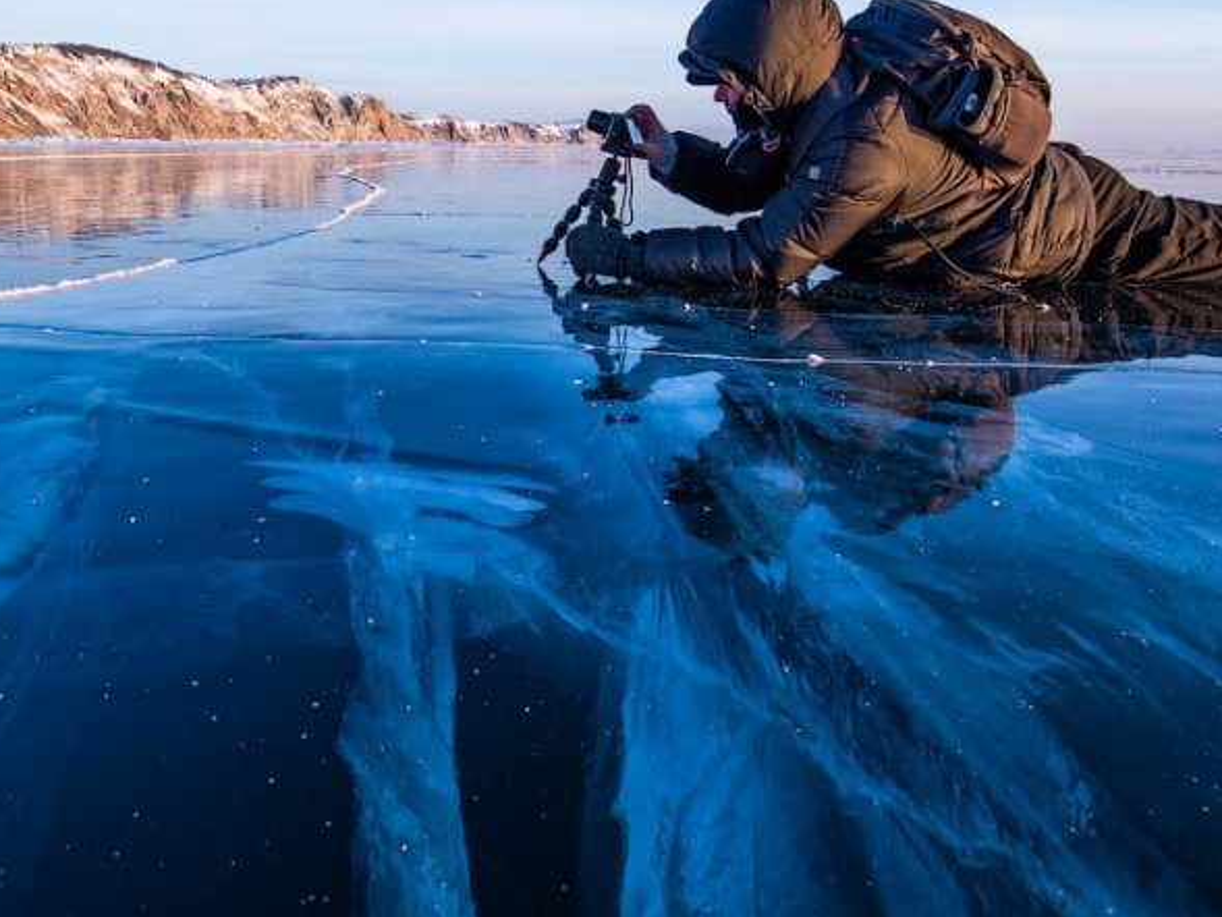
**Question:** Compute the depth of the backpack in camera coordinates. I need it in meters. Tell me briefly.
**Answer:** Estimated at 1.94 m.

**Question:** Compute the depth of the jacket hood in camera coordinates. I need it in meters. Tell me briefly.
**Answer:** Estimated at 2.01 m.

